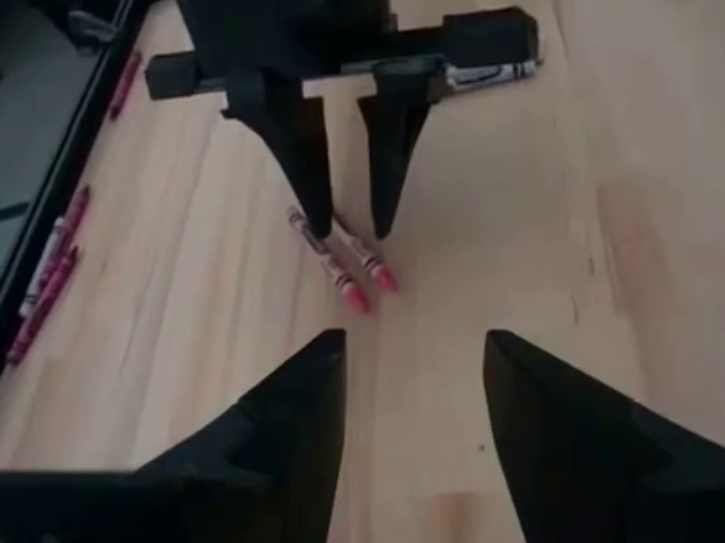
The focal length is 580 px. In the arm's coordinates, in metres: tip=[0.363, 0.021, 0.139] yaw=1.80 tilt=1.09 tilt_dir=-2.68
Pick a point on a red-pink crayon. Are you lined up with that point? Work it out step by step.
Red-pink crayon: pixel (347, 287)
Going straight down, the gripper lands at: (557, 537)
Offset right in the image ≈ -0.081 m
Offset up in the image ≈ 0.126 m
Image right, in the arm's axes = (cos(yaw), sin(yaw)) = (cos(1.80), sin(1.80)) = (-0.227, 0.974)
Image up, in the arm's axes = (-sin(yaw), cos(yaw)) = (-0.974, -0.227)
Move = offset right * image right + offset up * image up = -0.081 * (-0.227, 0.974) + 0.126 * (-0.974, -0.227) = (-0.104, -0.107) m
Target = tip + move = (0.363, 0.021) + (-0.104, -0.107) = (0.259, -0.086) m
Length of the move = sqrt((-0.104)^2 + (-0.107)^2) = 0.149 m
Lined up (within 0.02 m)? 0.149 >= 0.02, so no
